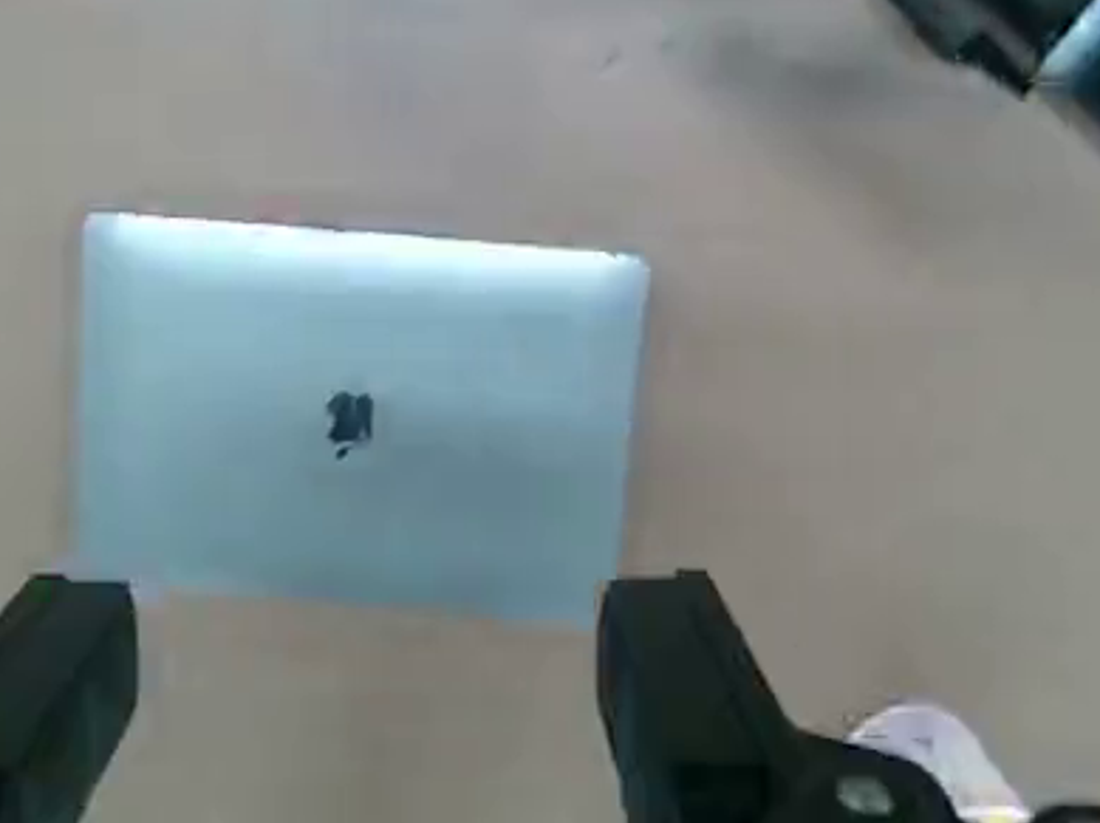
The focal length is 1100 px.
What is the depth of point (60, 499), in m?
0.619
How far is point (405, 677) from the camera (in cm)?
62.9
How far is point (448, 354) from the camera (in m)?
0.594
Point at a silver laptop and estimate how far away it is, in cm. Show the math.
Location: (357, 417)
Edge pixels: (78, 395), (628, 441)
Apparent size = sqrt((628 - 78)^2 + (441 - 395)^2) = 552 px
Real size ≈ 30.3 cm
Distance from the camera = focal length * real size / apparent size = 1100 * 30.3 / 552 = 60.4 cm
